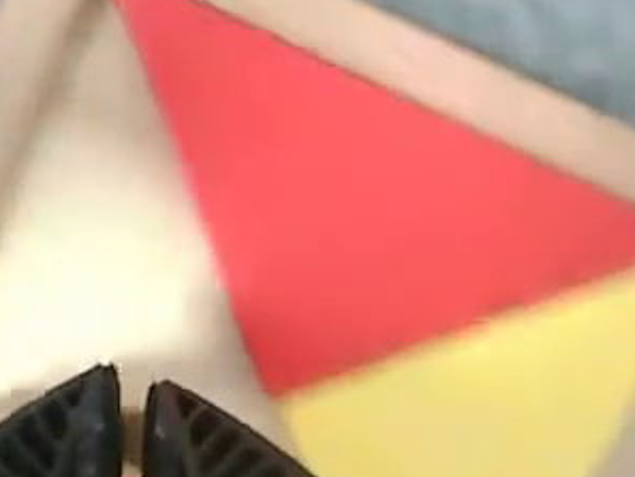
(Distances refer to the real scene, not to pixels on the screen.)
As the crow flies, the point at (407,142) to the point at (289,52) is 21 millimeters.
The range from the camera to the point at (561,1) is 149 millimeters.
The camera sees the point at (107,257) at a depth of 143 millimeters.
